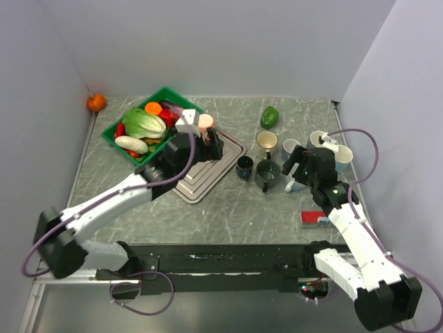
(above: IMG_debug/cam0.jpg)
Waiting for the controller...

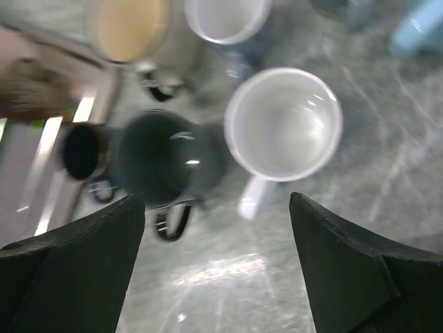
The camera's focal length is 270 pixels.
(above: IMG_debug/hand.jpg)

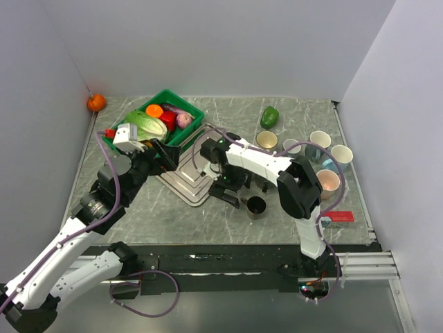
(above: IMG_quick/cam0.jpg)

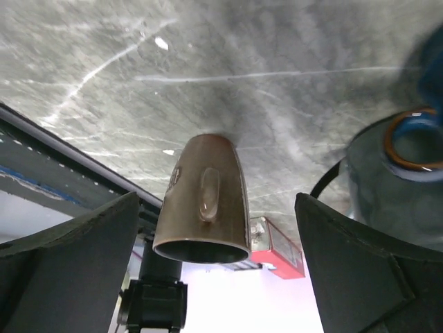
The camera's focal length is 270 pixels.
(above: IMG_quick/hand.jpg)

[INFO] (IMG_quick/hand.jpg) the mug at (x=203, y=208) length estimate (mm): 98
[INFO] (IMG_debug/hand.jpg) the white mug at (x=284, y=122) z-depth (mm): 298
